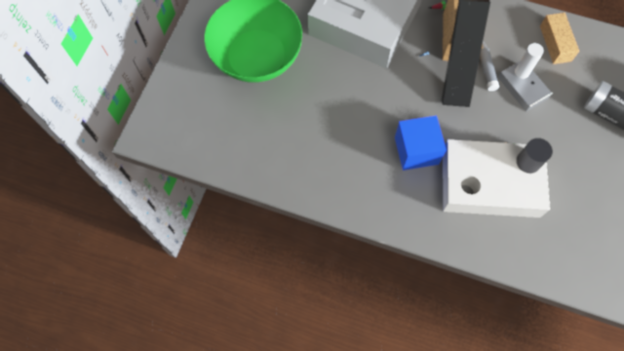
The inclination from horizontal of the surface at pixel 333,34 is 90 deg.
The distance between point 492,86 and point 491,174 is 17 cm.
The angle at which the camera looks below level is 69 deg.
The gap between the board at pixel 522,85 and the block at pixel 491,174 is 8 cm.
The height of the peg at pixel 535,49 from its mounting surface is 7 cm.
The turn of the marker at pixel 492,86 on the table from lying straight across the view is 84 deg.
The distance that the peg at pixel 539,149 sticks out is 5 cm.
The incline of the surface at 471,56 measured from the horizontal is 50 deg.
